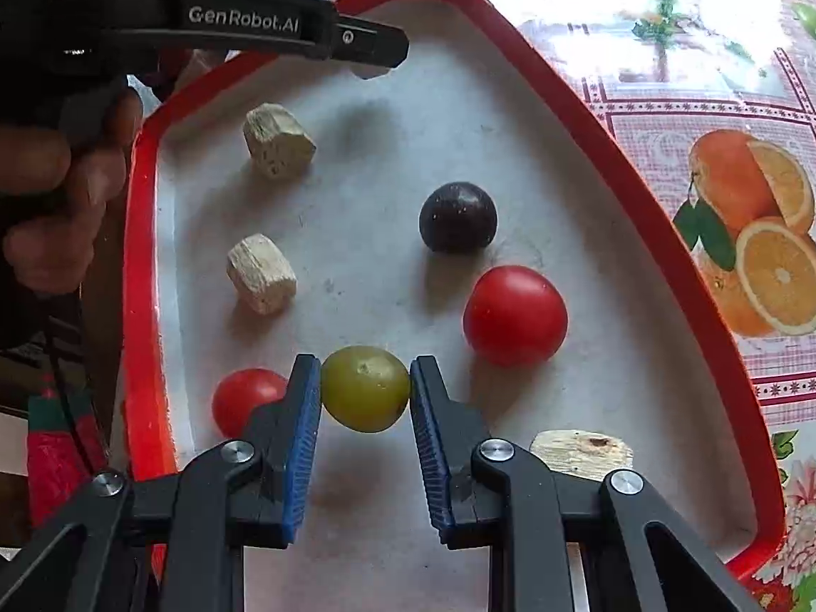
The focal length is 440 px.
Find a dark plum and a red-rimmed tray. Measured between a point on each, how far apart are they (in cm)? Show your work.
Dark plum: at (457, 216), depth ≈ 14.8 cm
Red-rimmed tray: at (564, 156), depth ≈ 15.9 cm
Gap across the image ≈ 5.5 cm
Depth gap = 15.9 - 14.8 = 1.1 cm
Total distance = sqrt(gap across the image^2 + depth gap^2) = sqrt(5.5^2 + 1.1^2) = 5.6 cm
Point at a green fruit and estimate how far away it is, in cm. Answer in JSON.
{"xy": [363, 386], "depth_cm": 11.7}
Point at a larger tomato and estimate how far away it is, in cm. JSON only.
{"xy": [513, 316], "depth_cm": 12.1}
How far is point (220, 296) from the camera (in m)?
0.199
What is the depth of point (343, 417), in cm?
11.9
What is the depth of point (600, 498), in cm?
6.7
